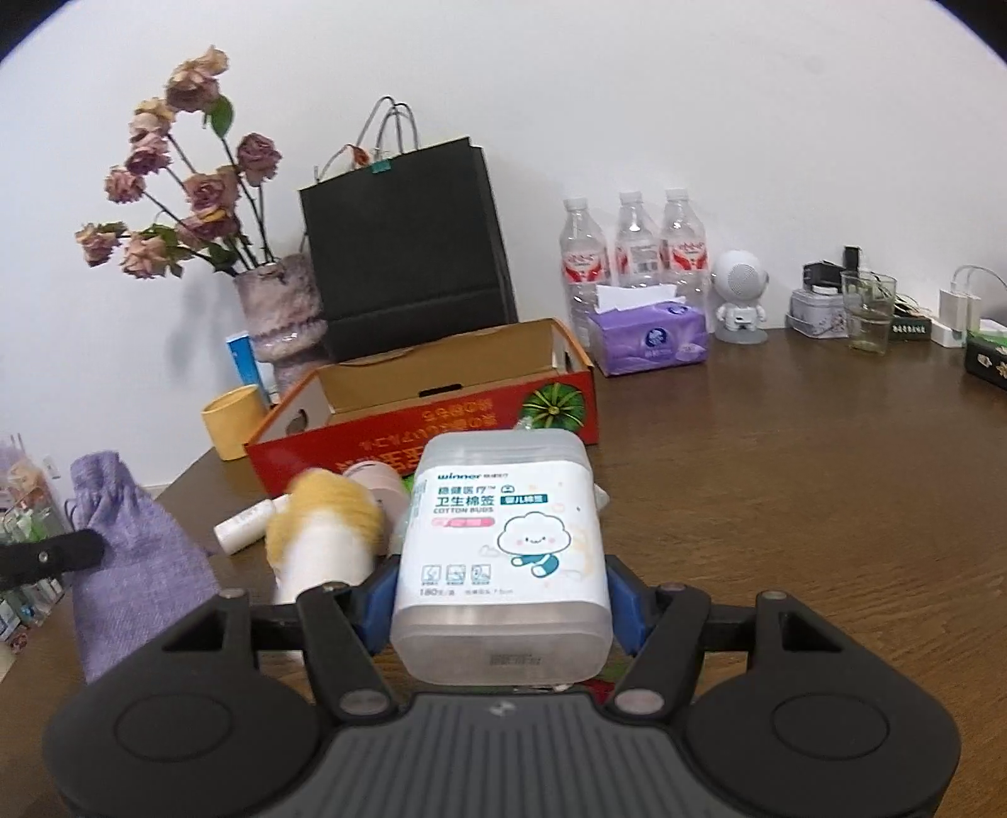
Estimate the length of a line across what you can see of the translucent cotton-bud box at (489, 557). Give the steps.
Real size ≈ 5.5 cm
Endpoints: (401, 557), (605, 559)
Size in the image = √((605 − 401)² + (559 − 557)²) = 204 px
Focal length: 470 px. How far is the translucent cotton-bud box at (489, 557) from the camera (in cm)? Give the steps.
Depth = focal length × real size / size in the image = 470 × 5.5 / 204 = 12.7 cm
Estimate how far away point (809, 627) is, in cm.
7.0
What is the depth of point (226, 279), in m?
0.715
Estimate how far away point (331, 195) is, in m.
0.532
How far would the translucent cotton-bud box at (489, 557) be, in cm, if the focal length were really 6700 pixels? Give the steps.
Depth = focal length × real size / size in the image = 6700 × 5.5 / 204 = 180.6 cm
